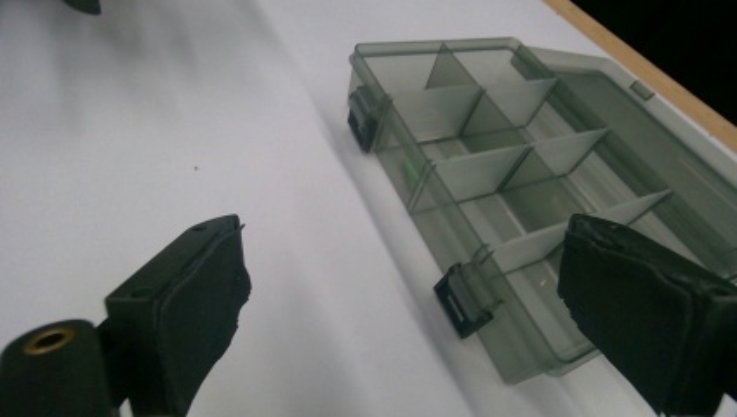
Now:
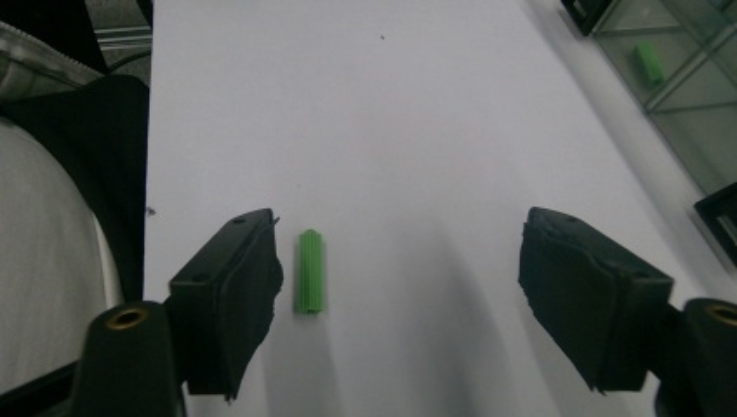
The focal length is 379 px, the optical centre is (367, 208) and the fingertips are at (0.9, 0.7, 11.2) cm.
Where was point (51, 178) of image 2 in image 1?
out of view
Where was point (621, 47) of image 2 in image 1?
[395, 158]
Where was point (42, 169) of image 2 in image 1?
out of view
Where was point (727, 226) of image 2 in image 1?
[453, 303]
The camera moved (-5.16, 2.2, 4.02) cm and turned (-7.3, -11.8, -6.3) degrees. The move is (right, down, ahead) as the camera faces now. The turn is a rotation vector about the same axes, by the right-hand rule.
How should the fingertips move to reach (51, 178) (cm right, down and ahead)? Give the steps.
Same point in image 1: out of view, so can't triangulate
Depth by eye ≈ 16.4 cm
Right of the camera ≈ -13.9 cm
Down from the camera ≈ -1.3 cm
From the fingertips = (right, down, depth) − fingertips = (-13.9, -1.3, 16.4) − (0.9, 0.7, 11.2) = (-14.8, -2.0, 5.2) cm
Between the fingers? no
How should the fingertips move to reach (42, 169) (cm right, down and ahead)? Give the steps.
Same point in image 1: out of view, so can't triangulate
Depth by eye ≈ 16.5 cm
Right of the camera ≈ -14.3 cm
Down from the camera ≈ -1.7 cm
From the fingertips = (right, down, depth) − fingertips = (-14.3, -1.7, 16.5) − (0.9, 0.7, 11.2) = (-15.2, -2.4, 5.3) cm
Between the fingers? no
